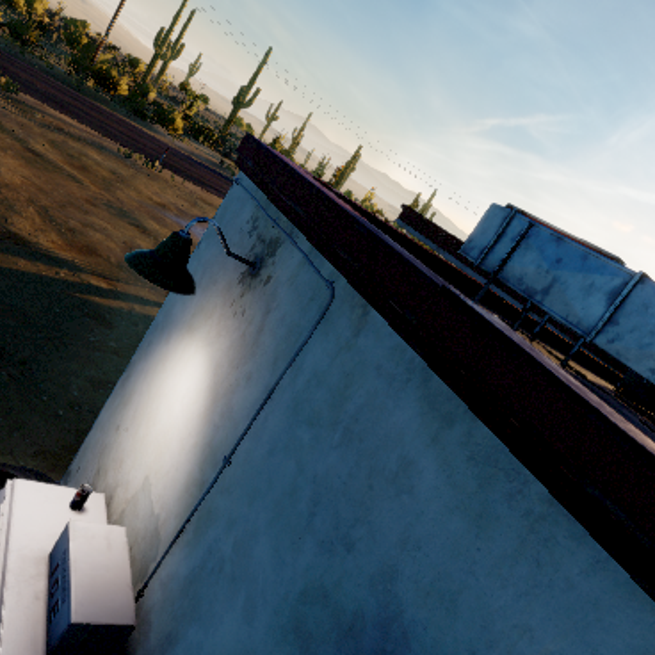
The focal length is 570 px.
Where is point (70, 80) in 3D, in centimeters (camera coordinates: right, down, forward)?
(-1412, -1364, 3276)

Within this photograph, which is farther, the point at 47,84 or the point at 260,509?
the point at 47,84

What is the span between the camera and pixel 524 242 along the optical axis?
11.0ft

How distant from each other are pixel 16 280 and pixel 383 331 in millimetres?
9751

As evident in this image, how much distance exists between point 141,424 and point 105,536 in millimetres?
933

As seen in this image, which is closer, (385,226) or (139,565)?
(139,565)

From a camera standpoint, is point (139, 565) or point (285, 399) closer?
point (285, 399)

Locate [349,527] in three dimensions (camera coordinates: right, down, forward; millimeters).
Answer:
(93, 781, 2210)

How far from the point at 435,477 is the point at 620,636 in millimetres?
748

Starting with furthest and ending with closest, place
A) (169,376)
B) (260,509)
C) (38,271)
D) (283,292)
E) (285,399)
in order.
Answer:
(38,271), (169,376), (283,292), (285,399), (260,509)

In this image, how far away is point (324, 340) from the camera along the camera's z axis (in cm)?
281

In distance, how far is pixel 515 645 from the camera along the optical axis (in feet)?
5.03

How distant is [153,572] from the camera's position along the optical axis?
10.9 feet

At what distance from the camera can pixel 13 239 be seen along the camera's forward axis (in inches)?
462

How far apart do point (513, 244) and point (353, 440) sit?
5.62 feet

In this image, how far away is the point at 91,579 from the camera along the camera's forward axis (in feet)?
10.7

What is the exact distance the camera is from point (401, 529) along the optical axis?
200 centimetres

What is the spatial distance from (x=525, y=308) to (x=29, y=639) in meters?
3.43

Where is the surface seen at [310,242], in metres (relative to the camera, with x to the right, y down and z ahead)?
(-0.08, -0.47, 3.17)

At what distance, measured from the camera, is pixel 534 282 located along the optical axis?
3182 mm

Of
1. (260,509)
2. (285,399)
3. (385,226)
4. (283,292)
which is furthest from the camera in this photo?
(385,226)

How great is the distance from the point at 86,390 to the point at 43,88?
2349cm

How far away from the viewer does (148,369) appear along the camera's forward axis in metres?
4.64
